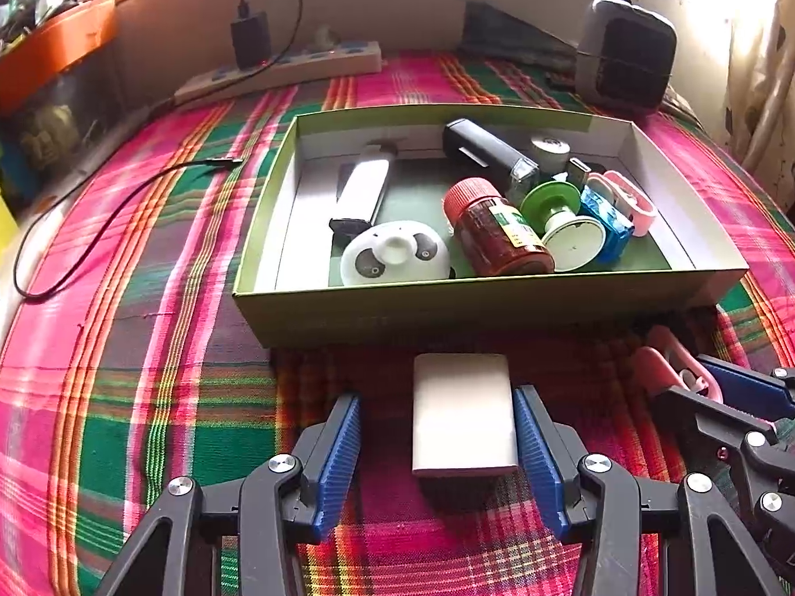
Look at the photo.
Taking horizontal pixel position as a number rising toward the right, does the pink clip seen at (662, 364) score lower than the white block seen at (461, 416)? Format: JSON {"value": "no"}
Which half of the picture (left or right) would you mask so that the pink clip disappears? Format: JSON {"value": "right"}
